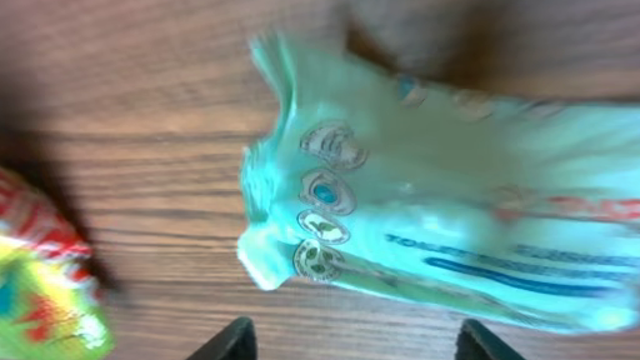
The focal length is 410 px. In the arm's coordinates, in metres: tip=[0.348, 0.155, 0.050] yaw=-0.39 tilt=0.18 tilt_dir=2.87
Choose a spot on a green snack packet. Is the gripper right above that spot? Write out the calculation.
Green snack packet: pixel (503, 208)
Going straight down, the gripper lands at: (381, 226)
Offset right in the image ≈ 0.036 m
Offset up in the image ≈ 0.018 m
Image right, in the arm's axes = (cos(yaw), sin(yaw)) = (cos(-0.39), sin(-0.39)) = (0.925, -0.380)
Image up, in the arm's axes = (-sin(yaw), cos(yaw)) = (0.380, 0.925)
Move = offset right · image right + offset up · image up = 0.036 · (0.925, -0.380) + 0.018 · (0.380, 0.925) = (0.040, 0.003) m
Target = tip + move = (0.348, 0.155) + (0.040, 0.003) = (0.388, 0.158) m
Length of the move = √(0.040² + 0.003²) = 0.040 m
Lined up (within 0.02 m)? 0.040 ≥ 0.02, so no
